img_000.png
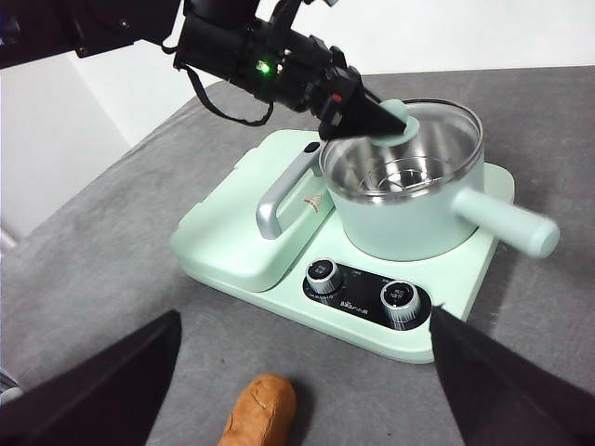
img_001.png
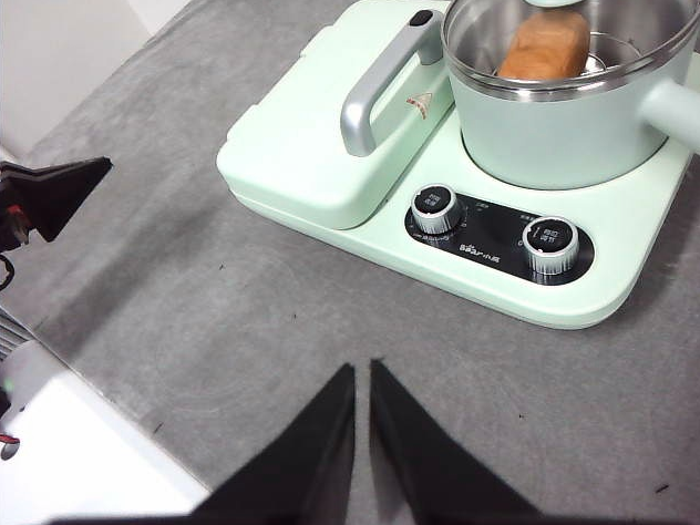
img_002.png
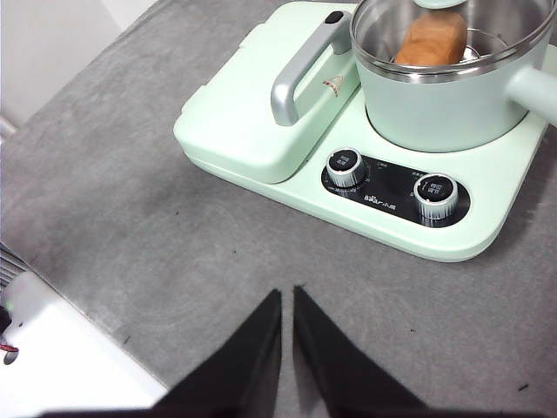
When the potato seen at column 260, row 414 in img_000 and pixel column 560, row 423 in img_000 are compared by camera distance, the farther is the potato seen at column 260, row 414 in img_000.
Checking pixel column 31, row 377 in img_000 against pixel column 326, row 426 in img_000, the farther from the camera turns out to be pixel column 31, row 377 in img_000.
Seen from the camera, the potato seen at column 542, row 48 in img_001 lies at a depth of 12.4 inches.
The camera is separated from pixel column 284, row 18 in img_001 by 29.6 inches.
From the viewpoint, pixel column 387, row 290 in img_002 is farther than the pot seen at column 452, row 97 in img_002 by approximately 2.1 inches.
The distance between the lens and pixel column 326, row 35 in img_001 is 20.0 inches.
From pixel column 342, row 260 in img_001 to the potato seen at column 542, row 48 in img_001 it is 9.1 inches.
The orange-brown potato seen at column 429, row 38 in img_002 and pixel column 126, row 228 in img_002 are 16.2 inches apart.
